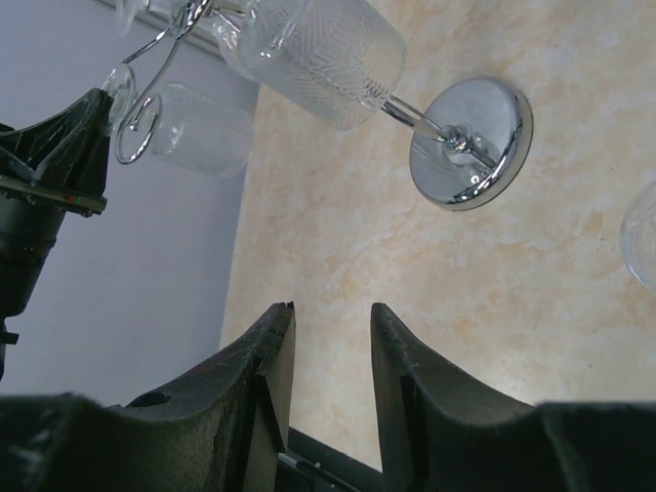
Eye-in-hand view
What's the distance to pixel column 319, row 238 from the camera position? 0.680 m.
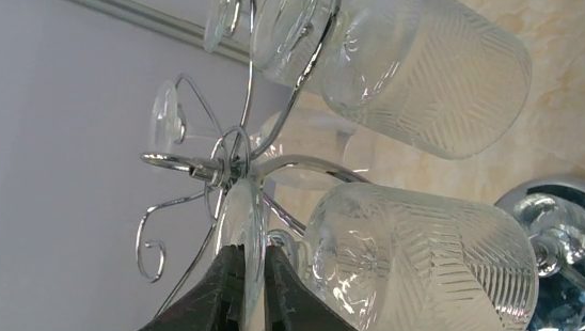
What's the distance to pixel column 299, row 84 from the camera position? 0.179 m.
